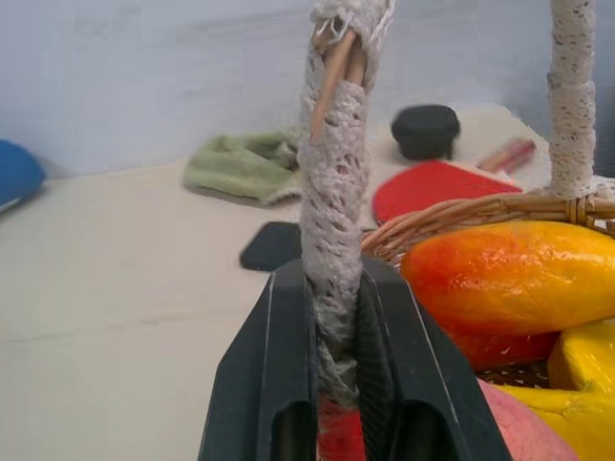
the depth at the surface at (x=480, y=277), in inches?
Maybe 7.2in.
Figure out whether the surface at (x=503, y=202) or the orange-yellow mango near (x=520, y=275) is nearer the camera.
Should be the orange-yellow mango near (x=520, y=275).
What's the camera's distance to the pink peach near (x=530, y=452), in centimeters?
12.3cm or so.
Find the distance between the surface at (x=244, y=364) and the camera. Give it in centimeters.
The surface at (x=244, y=364) sits about 6.3cm away.
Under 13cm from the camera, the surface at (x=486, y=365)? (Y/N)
N
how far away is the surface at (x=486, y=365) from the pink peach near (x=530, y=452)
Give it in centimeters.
Close to 8.7cm.
